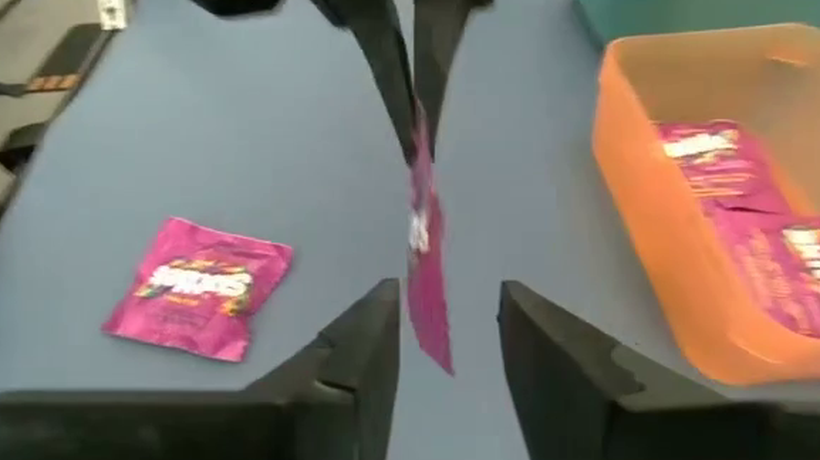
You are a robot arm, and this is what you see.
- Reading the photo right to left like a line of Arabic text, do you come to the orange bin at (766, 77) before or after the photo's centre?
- Before.
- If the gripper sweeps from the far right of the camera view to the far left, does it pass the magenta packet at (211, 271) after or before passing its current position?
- After.
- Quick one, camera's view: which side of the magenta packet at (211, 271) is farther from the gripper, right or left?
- Left.
